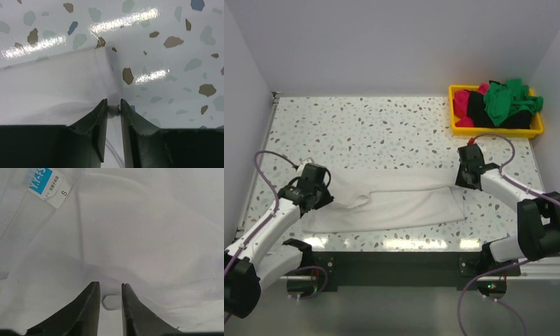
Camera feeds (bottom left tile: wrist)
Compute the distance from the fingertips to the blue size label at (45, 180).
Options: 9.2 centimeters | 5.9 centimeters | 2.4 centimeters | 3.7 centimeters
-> 9.2 centimeters
